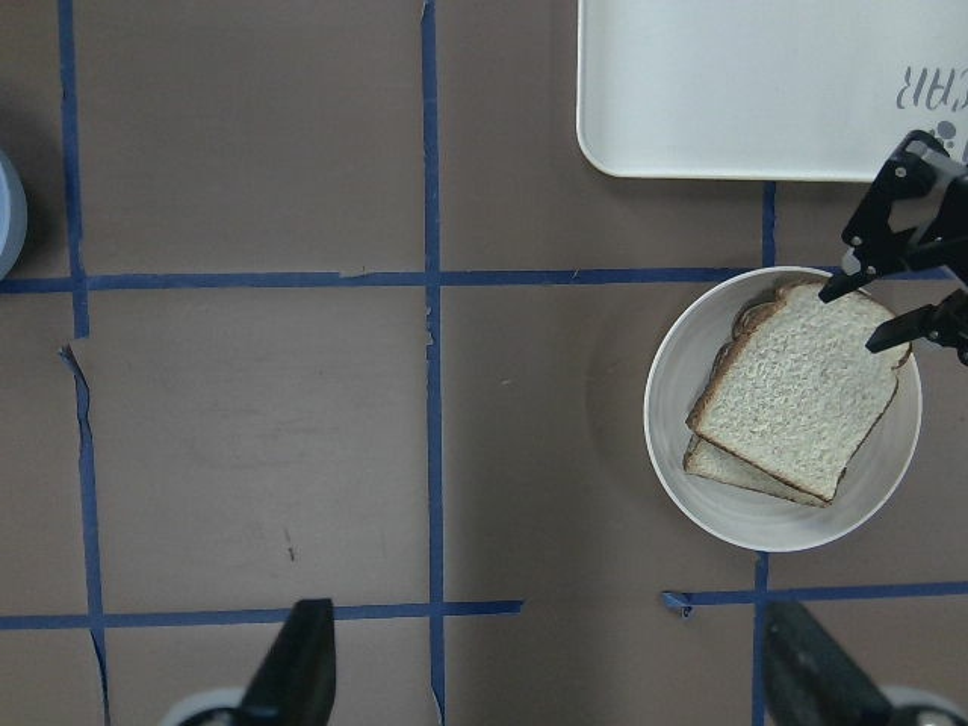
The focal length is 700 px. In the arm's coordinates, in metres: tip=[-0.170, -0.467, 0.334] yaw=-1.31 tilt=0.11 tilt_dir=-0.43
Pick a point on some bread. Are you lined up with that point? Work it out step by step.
Bread: pixel (794, 397)
Spot straight below the gripper: (478, 433)
Error right in the image ≈ 0.210 m
Error up in the image ≈ 0.023 m
Image right, in the arm's axes = (cos(yaw), sin(yaw)) = (cos(-1.31), sin(-1.31)) = (0.258, -0.966)
Image up, in the arm's axes = (-sin(yaw), cos(yaw)) = (0.966, 0.258)
Move = error right × image right + error up × image up = 0.210 × (0.258, -0.966) + 0.023 × (0.966, 0.258) = (0.076, -0.197) m
Target = tip + move = (-0.170, -0.467) + (0.076, -0.197) = (-0.094, -0.664) m
Length of the move = √(0.076² + (-0.197)²) = 0.211 m
Lined up (within 0.02 m)? 0.211 ≥ 0.02, so no
